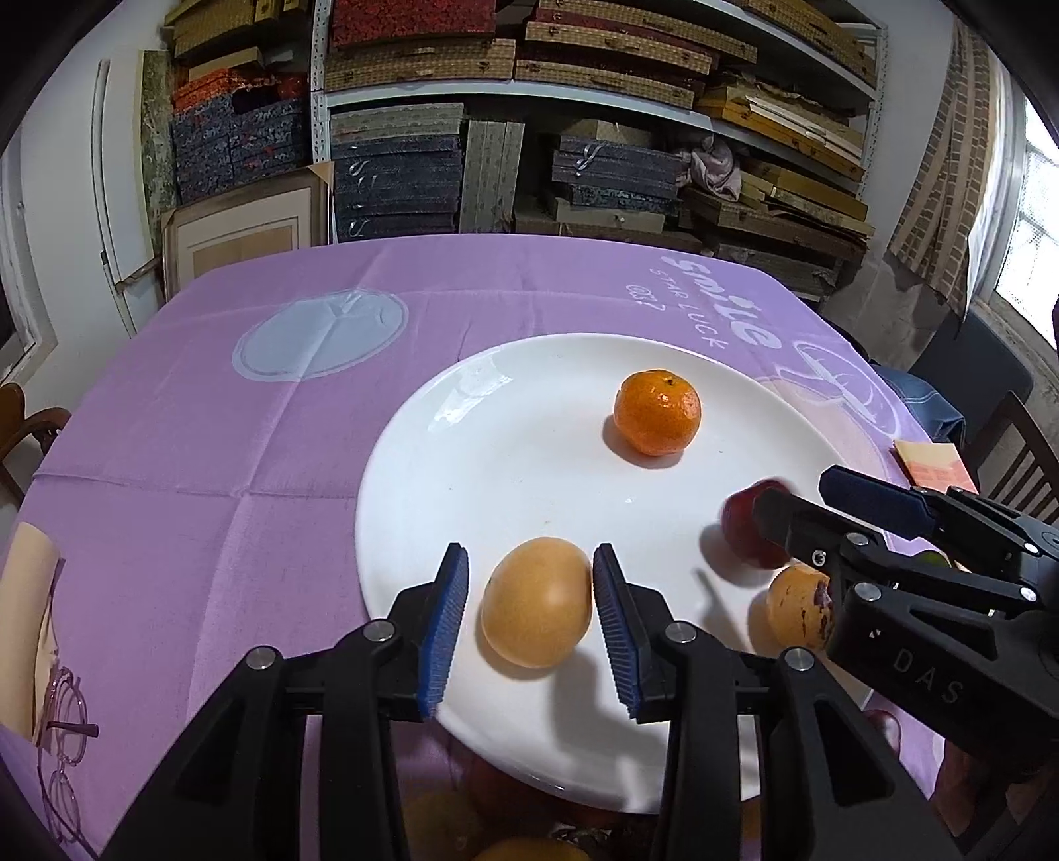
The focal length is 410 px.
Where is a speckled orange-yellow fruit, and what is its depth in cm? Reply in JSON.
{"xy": [795, 607], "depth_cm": 12.6}
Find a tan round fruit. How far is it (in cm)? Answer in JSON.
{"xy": [537, 610], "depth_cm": 11.6}
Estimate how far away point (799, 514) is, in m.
0.114
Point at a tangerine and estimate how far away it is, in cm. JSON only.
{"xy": [657, 412], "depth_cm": 19.8}
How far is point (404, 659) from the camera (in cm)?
7.1
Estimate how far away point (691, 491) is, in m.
0.206
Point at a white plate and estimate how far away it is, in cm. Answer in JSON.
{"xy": [517, 464], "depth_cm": 20.9}
